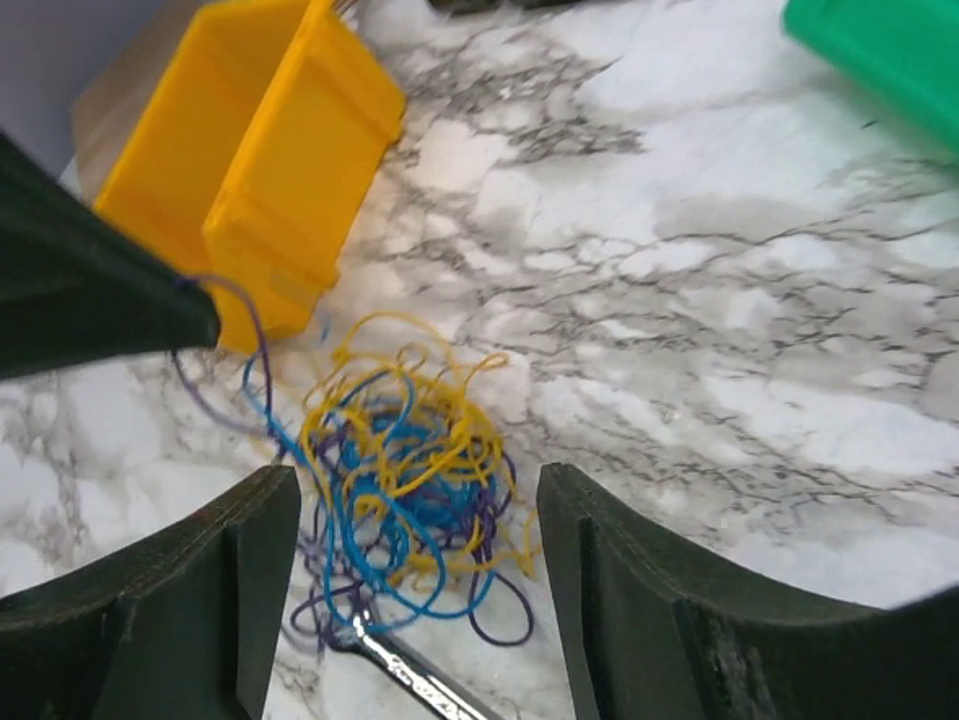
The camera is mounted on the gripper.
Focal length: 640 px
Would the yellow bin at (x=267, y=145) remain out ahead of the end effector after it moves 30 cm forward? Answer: no
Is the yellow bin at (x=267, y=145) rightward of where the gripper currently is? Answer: no
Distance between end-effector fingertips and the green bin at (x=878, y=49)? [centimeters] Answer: 19.4 cm
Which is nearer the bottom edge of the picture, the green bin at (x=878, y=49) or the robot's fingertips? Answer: the robot's fingertips
